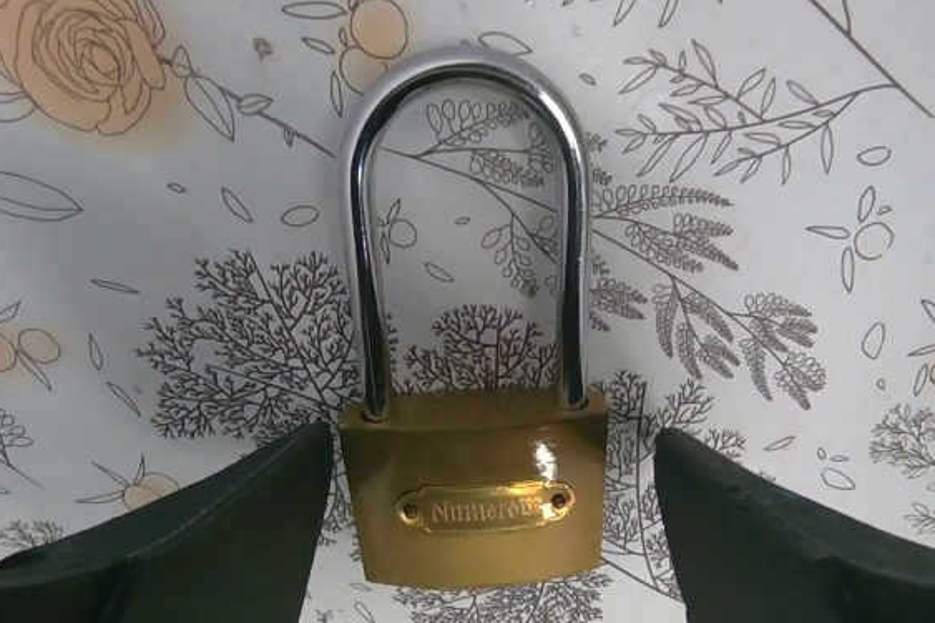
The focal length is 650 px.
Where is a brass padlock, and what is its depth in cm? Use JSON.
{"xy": [474, 485], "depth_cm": 13.9}
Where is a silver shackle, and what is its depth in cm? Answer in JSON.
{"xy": [449, 65], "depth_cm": 11.4}
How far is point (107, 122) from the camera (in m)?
0.118
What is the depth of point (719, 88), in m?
0.120
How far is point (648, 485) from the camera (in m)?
0.162
